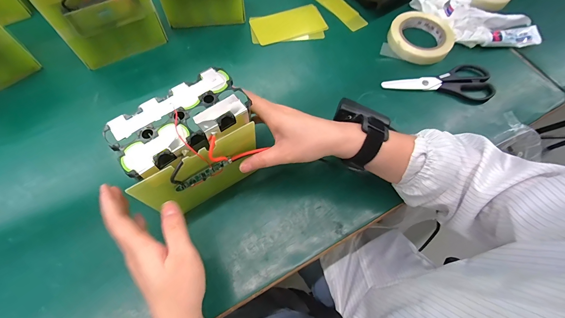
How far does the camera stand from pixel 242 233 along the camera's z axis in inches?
14.58

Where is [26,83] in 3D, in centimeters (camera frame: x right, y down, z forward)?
(-42.9, -12.6, 46.0)

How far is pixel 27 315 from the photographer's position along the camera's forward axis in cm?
32.4

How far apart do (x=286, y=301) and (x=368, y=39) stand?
2.027 ft

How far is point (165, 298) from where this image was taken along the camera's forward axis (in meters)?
0.244

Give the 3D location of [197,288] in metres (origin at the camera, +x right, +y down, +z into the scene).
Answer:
(-0.080, 0.121, 0.259)

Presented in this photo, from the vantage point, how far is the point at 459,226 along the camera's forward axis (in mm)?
344

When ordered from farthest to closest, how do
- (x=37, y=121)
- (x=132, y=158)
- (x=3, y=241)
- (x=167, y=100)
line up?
1. (x=37, y=121)
2. (x=3, y=241)
3. (x=167, y=100)
4. (x=132, y=158)

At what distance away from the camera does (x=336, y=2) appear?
554mm

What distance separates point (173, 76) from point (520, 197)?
0.509 m

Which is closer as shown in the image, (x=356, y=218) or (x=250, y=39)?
(x=356, y=218)

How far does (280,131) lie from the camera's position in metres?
0.312

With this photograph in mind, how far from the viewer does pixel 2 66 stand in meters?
0.426

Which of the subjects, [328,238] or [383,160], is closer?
[383,160]

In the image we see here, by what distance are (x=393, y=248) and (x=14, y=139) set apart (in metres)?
0.629

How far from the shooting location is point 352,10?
1.795 feet

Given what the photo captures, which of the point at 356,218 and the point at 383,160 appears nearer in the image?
the point at 383,160

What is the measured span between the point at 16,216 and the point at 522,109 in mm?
795

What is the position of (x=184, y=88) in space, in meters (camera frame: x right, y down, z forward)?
(-0.104, -0.074, 0.292)

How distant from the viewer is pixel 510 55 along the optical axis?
0.533 meters

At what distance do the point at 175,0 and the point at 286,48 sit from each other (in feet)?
0.656

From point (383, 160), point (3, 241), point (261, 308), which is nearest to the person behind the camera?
point (383, 160)

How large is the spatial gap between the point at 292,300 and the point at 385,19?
0.672 m
